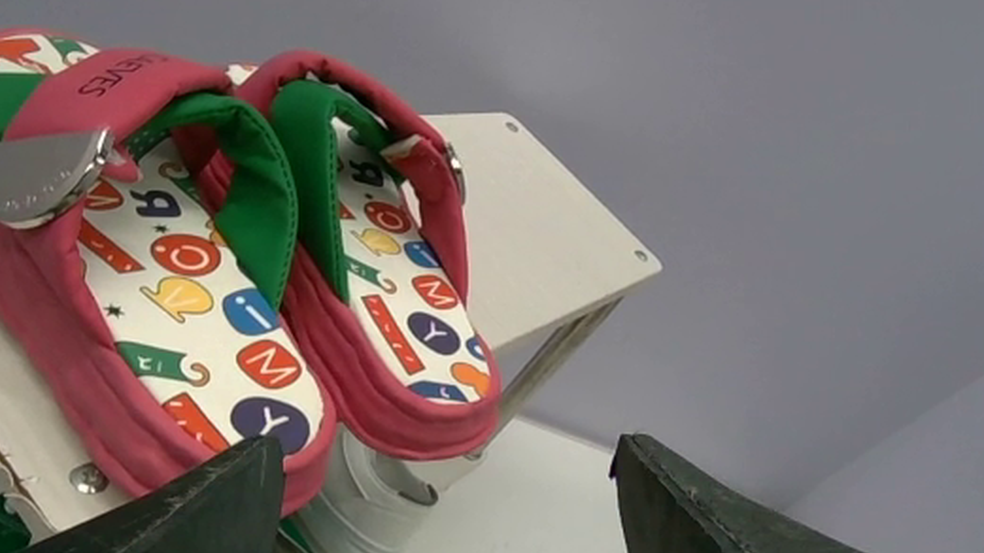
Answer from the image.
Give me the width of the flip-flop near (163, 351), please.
11 cm
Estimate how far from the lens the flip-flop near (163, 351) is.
24 cm
